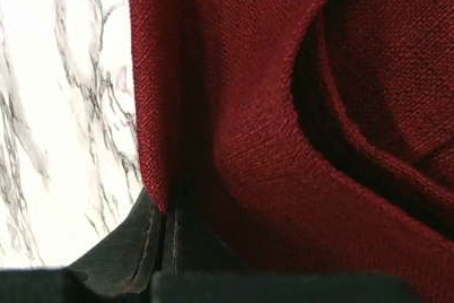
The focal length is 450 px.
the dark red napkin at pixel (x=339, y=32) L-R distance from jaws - right by 4 cm
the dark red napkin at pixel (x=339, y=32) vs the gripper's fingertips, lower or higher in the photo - higher
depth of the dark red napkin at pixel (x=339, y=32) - 11 cm
